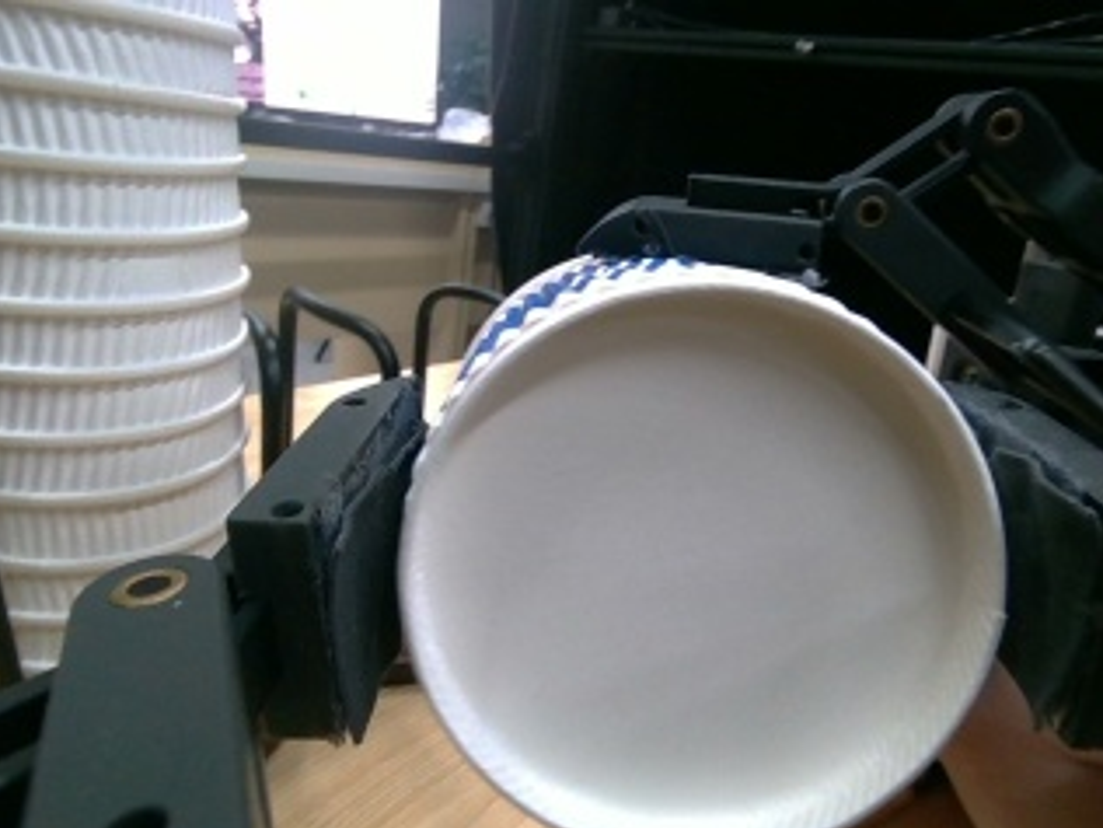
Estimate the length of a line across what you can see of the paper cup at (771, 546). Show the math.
Actual span ≈ 6.2 cm
Opposite edges: (403, 546), (1000, 546)
Span in pixels = 1000 - 403 = 597 px
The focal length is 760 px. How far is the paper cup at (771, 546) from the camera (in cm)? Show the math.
Depth = focal length × actual span / span in pixels = 760 × 6.2 / 597 = 7.9 cm
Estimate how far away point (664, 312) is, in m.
0.08
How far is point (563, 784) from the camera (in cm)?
8.2
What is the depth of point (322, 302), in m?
0.25
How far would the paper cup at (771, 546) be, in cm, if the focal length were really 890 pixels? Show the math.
Depth = focal length × actual span / span in pixels = 890 × 6.2 / 597 = 9.2 cm
